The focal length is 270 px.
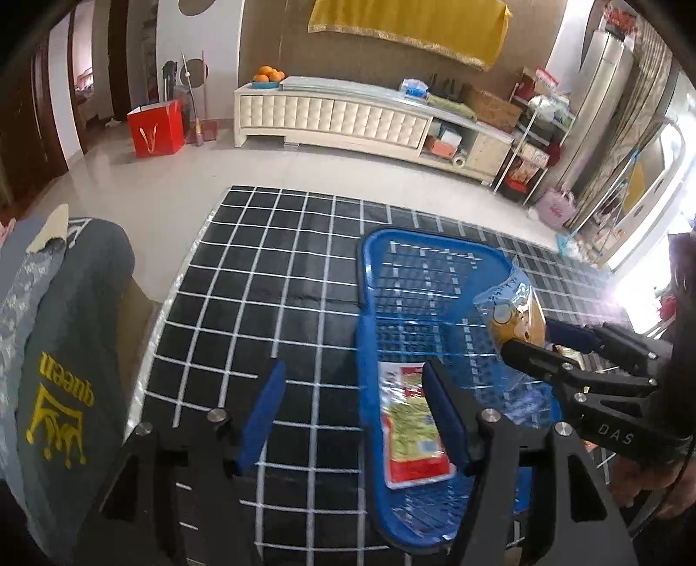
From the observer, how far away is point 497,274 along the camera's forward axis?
0.256m

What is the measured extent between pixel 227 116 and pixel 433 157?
141.9 cm

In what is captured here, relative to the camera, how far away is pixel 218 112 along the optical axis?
1.364m

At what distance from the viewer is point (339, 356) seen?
289mm

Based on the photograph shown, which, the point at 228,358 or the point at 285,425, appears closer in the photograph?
the point at 285,425

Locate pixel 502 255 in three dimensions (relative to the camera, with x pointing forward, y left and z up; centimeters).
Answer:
(25.0, -15.9, 3.9)

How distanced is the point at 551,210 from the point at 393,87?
1336mm

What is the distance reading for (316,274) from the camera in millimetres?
348

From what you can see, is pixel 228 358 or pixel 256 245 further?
pixel 256 245

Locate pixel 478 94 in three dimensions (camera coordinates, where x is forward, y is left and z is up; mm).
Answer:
(1127, -746, 1170)

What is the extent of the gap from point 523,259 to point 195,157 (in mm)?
1637

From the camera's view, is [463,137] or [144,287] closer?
[144,287]

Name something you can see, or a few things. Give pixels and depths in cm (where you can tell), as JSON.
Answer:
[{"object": "red bag", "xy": [157, 131], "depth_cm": 105.2}, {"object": "blue mesh basket", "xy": [435, 237]}, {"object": "cream cabinet", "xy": [348, 118], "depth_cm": 122.7}]

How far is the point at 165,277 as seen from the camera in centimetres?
77.5

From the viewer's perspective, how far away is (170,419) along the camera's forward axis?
20.7 cm

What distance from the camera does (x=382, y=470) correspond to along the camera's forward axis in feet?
0.403

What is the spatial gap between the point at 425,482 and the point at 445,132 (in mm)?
1617

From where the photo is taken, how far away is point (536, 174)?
1361 mm
